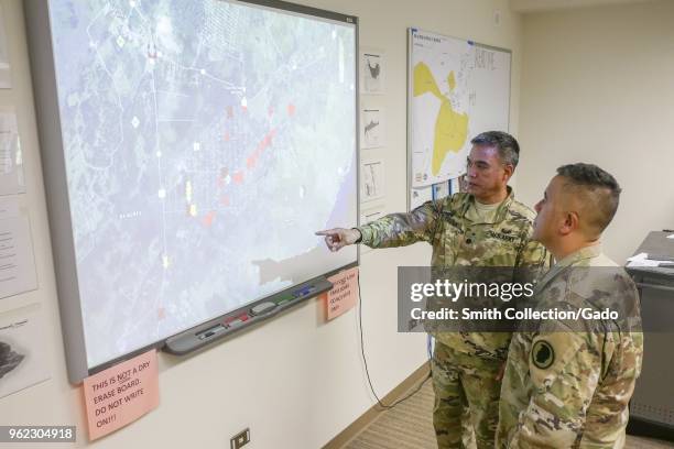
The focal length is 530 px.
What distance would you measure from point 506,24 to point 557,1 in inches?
14.3

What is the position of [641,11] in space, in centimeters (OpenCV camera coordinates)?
(212, -149, 371)

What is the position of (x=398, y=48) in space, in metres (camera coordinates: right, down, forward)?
(0.31, -0.88, 2.68)

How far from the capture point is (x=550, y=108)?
4188 mm

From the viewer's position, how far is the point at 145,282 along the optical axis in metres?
1.55

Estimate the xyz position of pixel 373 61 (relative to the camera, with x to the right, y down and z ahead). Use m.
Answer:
(0.17, -0.76, 2.49)

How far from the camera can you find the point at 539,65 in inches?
164

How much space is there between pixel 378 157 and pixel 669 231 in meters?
2.17

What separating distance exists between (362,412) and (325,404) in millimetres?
360

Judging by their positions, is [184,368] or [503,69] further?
[503,69]

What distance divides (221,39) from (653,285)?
219 cm

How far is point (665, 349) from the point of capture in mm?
2498

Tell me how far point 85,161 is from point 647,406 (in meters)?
2.71

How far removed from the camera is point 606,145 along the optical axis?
4.02m

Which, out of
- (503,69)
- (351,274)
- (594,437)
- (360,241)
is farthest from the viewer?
(503,69)

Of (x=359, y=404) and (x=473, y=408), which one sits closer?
(x=473, y=408)

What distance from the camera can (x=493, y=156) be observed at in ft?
6.37

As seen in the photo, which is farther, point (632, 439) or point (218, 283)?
point (632, 439)

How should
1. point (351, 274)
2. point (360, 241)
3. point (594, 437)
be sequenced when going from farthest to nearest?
point (351, 274), point (360, 241), point (594, 437)

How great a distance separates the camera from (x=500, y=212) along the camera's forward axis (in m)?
1.96

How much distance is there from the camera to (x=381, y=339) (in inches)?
112

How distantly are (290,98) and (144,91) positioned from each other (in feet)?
2.06

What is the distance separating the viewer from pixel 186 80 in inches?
62.9
